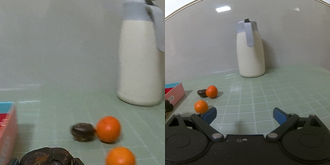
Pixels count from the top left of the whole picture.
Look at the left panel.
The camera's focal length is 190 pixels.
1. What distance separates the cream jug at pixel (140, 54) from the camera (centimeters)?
Looks like 42.0 cm.
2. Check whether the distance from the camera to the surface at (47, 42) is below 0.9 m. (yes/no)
Yes
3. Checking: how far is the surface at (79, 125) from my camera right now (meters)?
The camera is 0.289 m from the surface at (79, 125).
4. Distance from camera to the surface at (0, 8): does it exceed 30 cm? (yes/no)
Yes
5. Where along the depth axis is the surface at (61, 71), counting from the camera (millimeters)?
Estimated at 539 mm.
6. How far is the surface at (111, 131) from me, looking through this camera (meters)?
That's 0.276 m.
